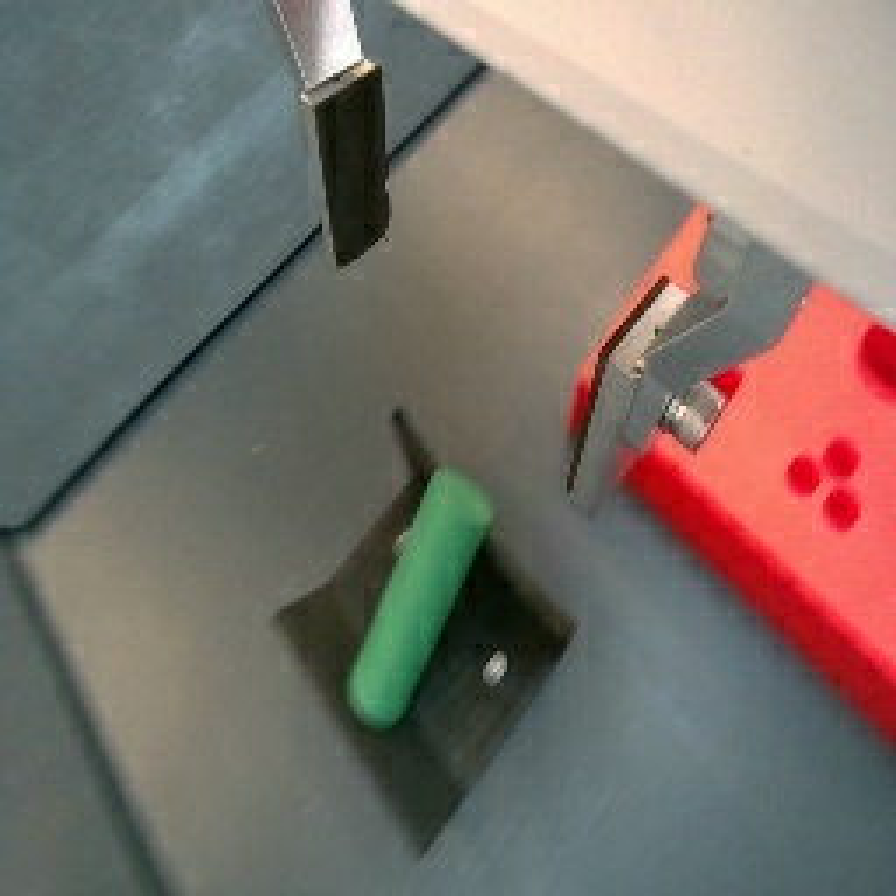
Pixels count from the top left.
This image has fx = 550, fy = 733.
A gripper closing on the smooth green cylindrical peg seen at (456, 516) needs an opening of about 33 millimetres.
